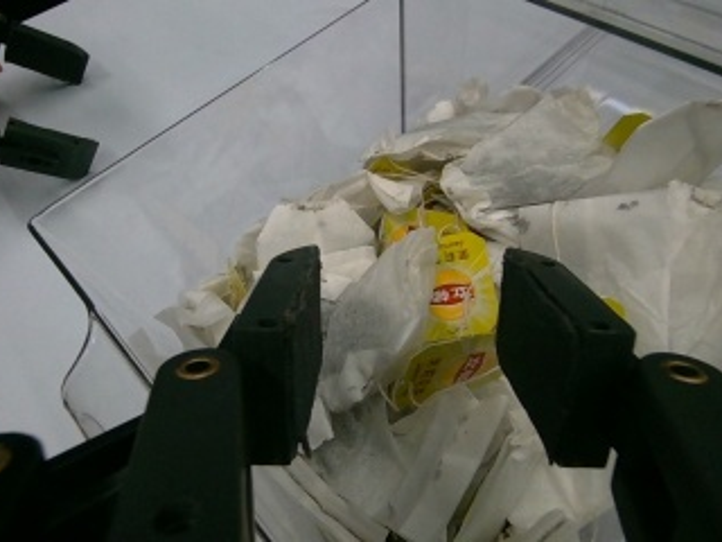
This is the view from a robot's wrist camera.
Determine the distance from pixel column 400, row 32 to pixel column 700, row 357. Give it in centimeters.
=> Roughly 26.8 centimeters in a straight line.
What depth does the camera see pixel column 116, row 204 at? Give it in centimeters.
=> Depth: 25.7 centimeters.
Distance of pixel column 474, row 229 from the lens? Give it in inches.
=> About 6.5 inches from the camera.
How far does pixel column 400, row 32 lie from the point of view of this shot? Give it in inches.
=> Its depth is about 12.5 inches.
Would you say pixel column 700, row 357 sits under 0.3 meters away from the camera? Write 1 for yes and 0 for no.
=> 1
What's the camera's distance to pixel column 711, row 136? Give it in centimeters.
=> Close to 13.4 centimeters.
